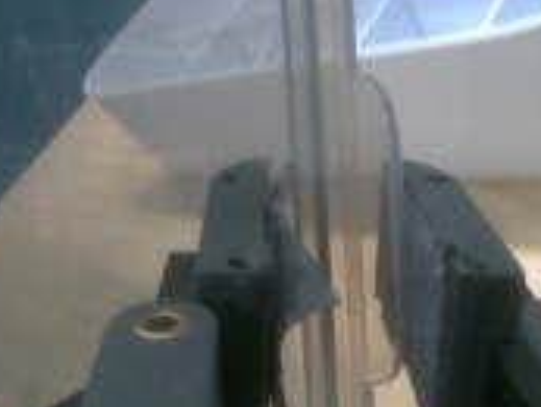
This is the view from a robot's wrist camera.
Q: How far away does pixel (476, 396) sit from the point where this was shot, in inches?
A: about 3 in
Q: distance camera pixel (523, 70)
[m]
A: about 0.21 m
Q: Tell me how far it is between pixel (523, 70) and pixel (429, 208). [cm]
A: about 14 cm
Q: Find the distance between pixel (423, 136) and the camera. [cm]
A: about 27 cm
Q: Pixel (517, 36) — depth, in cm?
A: about 20 cm
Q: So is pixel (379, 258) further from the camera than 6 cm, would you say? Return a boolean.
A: true
